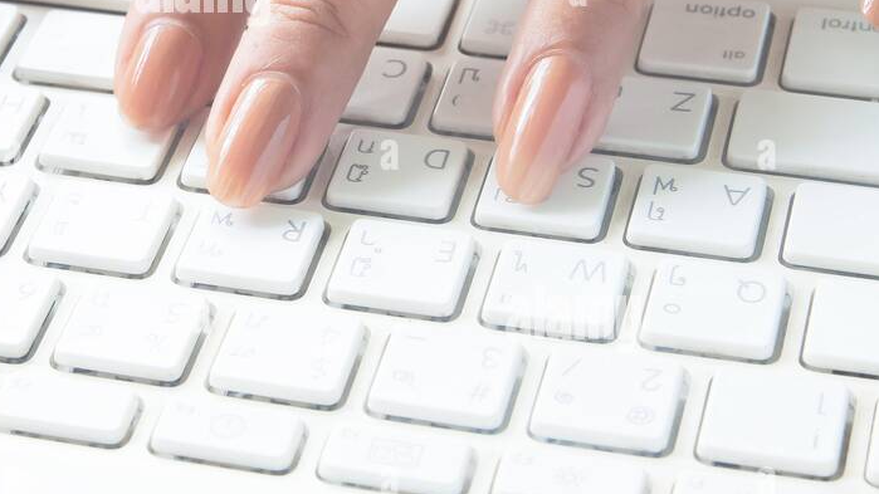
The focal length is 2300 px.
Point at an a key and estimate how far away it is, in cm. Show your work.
Pixel: (775, 424)
Opposite edges: (703, 419), (849, 429)
Span in pixels = sqrt((849 - 703)^2 + (429 - 419)^2) = 146 px
Physical span ≈ 1.5 cm
Distance = focal length * physical span / span in pixels = 2300 * 1.5 / 146 = 23.6 cm
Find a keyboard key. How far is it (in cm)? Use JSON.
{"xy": [571, 485], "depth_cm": 24.0}
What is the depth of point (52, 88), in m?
0.302
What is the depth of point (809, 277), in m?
0.261
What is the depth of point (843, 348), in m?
0.250
